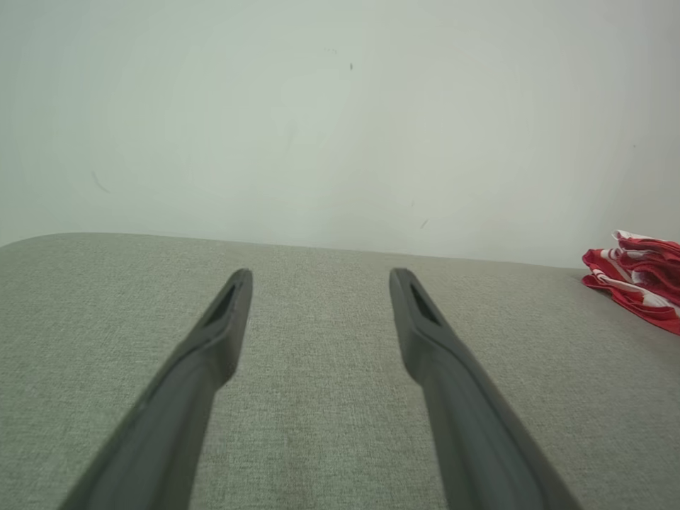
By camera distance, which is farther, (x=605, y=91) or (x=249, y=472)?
(x=605, y=91)

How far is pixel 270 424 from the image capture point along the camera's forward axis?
0.200 meters

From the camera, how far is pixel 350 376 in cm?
23.9

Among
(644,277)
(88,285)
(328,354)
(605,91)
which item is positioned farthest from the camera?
(605,91)

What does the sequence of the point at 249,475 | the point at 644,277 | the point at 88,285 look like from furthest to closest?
the point at 644,277
the point at 88,285
the point at 249,475

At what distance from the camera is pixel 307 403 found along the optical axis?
215mm

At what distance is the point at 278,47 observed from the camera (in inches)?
18.52

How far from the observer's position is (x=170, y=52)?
0.449m

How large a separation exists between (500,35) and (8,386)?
682 mm

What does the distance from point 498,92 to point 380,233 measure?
289 mm

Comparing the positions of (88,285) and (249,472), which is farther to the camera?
(88,285)

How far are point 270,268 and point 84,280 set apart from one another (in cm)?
17.1

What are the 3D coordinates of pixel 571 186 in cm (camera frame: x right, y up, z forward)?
(41.4, 12.2, 63.5)

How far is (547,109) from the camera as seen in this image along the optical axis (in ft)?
1.871

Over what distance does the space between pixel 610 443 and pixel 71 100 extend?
27.24 inches

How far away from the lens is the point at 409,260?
1.467ft

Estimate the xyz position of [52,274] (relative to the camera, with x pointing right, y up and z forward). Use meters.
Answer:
(-0.269, -0.019, 0.298)

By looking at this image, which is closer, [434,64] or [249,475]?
[249,475]

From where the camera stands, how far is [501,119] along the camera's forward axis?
56.3 cm

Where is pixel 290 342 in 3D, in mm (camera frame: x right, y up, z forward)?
(-37, -66, 258)

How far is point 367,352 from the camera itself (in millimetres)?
262

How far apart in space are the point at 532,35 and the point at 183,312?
0.617 m

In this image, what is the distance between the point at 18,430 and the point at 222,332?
7.49 inches
